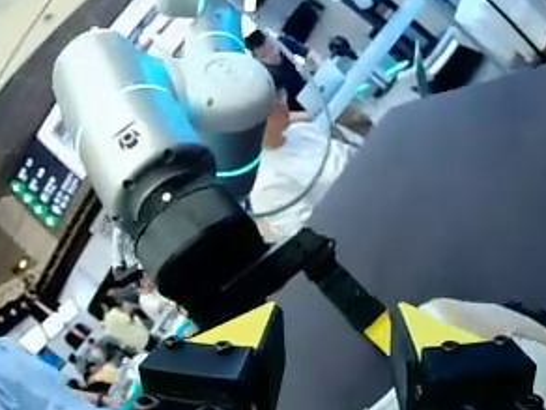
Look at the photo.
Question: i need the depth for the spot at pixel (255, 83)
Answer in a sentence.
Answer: Its depth is about 36.5 centimeters.

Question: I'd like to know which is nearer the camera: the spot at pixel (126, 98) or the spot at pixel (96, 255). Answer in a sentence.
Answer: The spot at pixel (126, 98) is nearer the lens.

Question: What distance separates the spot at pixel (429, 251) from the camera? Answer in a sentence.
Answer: I'd say 41.9 centimeters.

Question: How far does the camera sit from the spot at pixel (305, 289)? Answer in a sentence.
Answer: It's 70.7 centimeters away.

